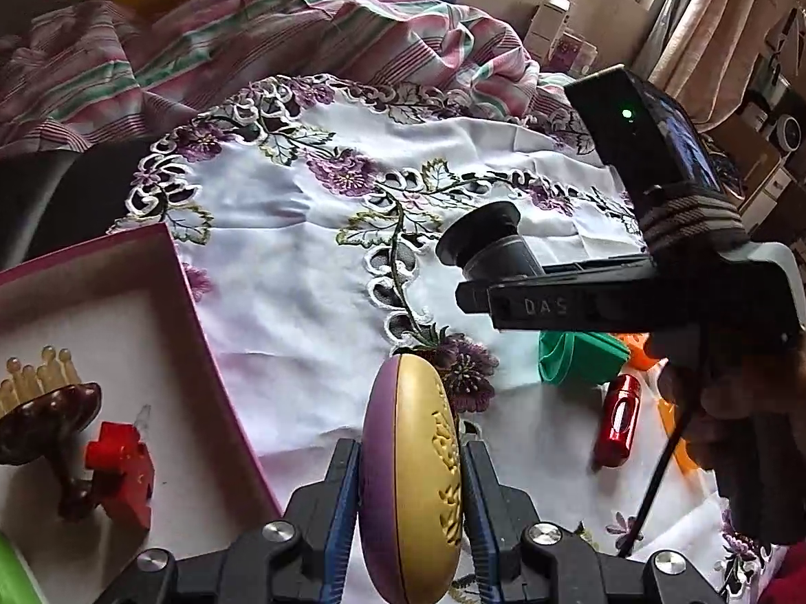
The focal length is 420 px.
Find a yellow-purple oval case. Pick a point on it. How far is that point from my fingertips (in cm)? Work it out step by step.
Where the fingertips would meet: pixel (407, 451), depth ≈ 13.1 cm
Yellow-purple oval case: pixel (410, 510), depth ≈ 9.2 cm
Ahead = object depth − fingertip depth = 9.2 − 13.1 = -3.9 cm
Right of the fingertips ≈ 0.1 cm
Down from the fingertips ≈ 0.4 cm
Straight-line distance = √(ahead² + right² + down²) = √((-3.9)² + 0.1² + 0.4²) = 3.9 cm
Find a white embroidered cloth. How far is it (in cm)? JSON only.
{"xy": [307, 200], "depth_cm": 30.9}
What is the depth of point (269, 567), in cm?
6.8
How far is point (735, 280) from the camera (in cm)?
10.8
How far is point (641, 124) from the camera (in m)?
0.12
